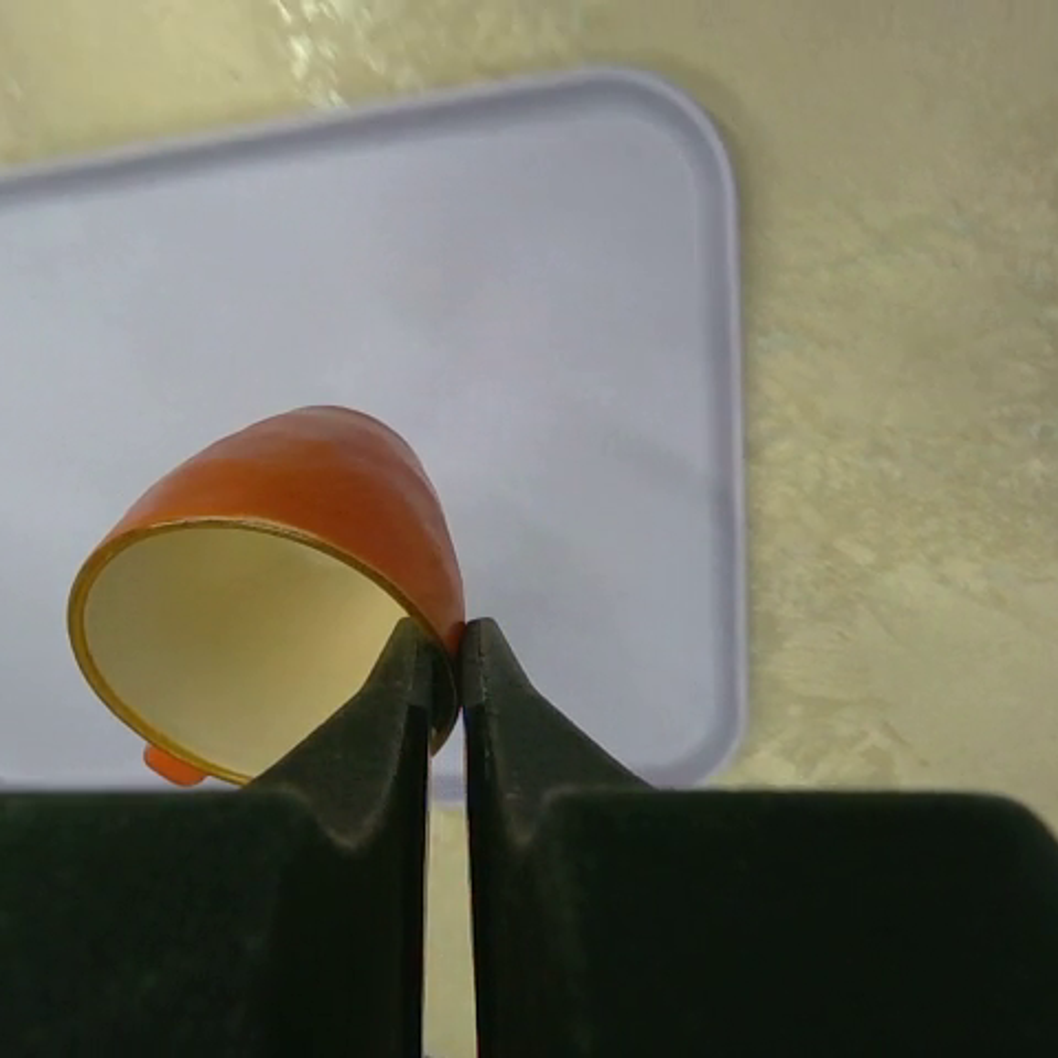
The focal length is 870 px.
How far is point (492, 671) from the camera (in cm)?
11.4
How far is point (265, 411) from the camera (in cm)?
26.6
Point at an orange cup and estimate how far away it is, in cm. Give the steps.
Location: (236, 607)
Opposite edges: (98, 693), (432, 487)
Apparent size = √((432 − 98)² + (693 − 487)²) = 392 px
Actual size ≈ 6.8 cm
Depth = focal length × actual size ÷ apparent size = 870 × 6.8 ÷ 392 = 15.1 cm
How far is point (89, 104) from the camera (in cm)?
23.9
